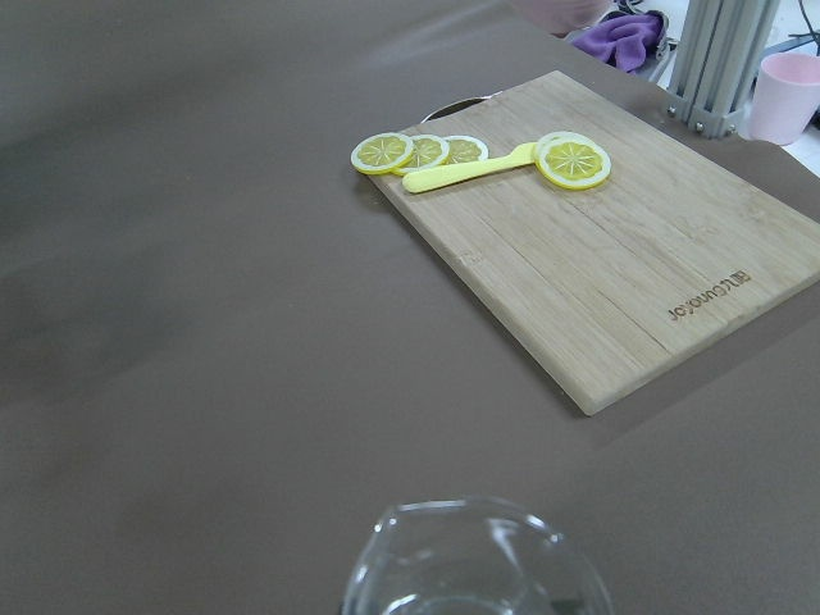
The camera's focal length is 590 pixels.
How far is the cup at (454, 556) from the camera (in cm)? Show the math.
True size ≈ 11.6 cm
Edges: (360, 556), (583, 556)
Apparent size = 583 − 360 = 223 px
Distance = focal length × true size / apparent size = 590 × 11.6 / 223 = 30.7 cm
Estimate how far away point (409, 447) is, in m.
0.356
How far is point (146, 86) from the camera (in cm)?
71.0
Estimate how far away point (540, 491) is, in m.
0.331
